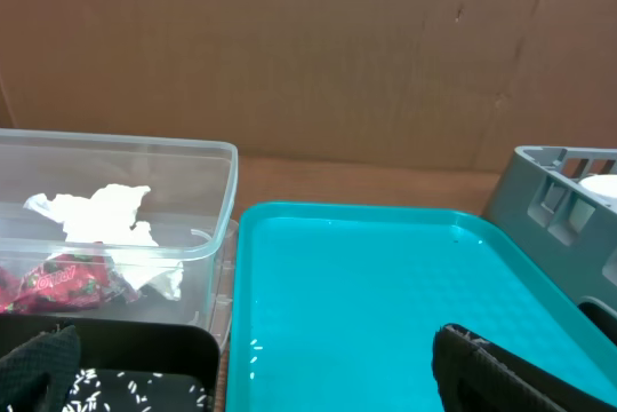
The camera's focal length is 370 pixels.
Work out how far left or right the red sauce packet is from the claw. Reply in plain English. -> 123 millimetres left or so.
What's the distance to the red sauce packet from the camera position? Reply in plain English. -> Approximately 250 millimetres.
